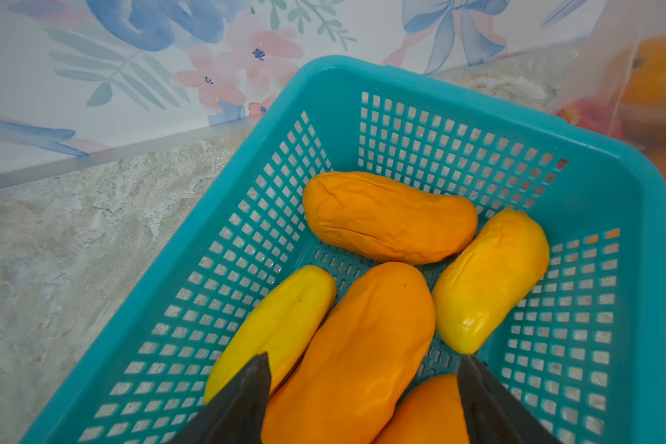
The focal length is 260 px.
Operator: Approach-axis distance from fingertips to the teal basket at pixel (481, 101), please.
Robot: around 14.4 centimetres
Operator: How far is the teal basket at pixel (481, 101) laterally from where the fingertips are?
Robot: right: 8.6 centimetres
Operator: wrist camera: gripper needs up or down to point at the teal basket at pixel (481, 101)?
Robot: up
